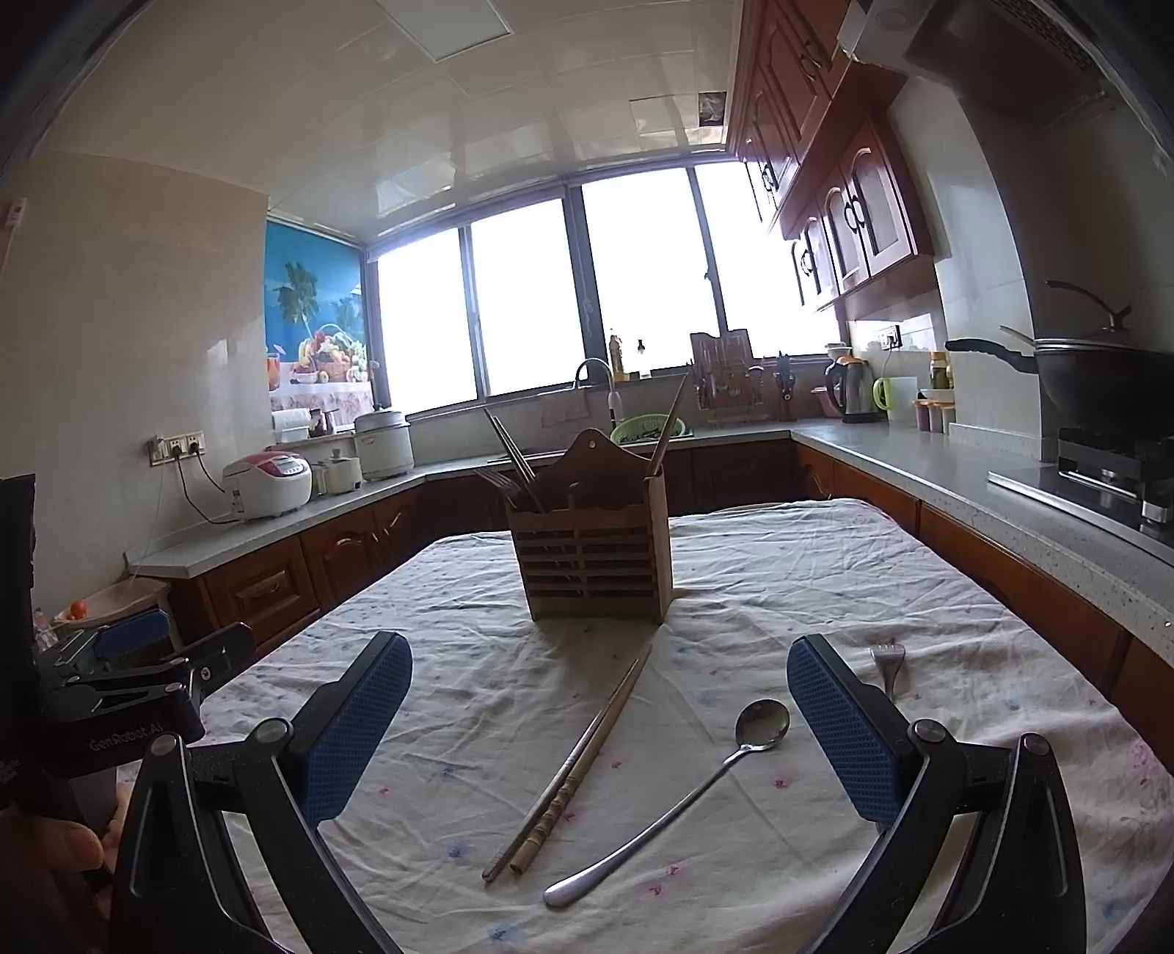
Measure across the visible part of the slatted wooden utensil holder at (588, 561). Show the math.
True span ≈ 19.0 cm
Opposite edges: (583, 432), (594, 616)
Span in the image = √((594 − 583)² + (616 − 432)²) = 184 px
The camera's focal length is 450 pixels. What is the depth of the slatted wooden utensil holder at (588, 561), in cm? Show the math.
Depth = focal length × true span / span in the image = 450 × 19.0 / 184 = 46.5 cm
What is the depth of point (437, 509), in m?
1.777
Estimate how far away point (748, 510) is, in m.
0.725
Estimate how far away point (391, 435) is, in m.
1.840
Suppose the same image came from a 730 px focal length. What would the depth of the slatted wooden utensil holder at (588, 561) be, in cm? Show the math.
Depth = focal length × true span / span in the image = 730 × 19.0 / 184 = 75.4 cm
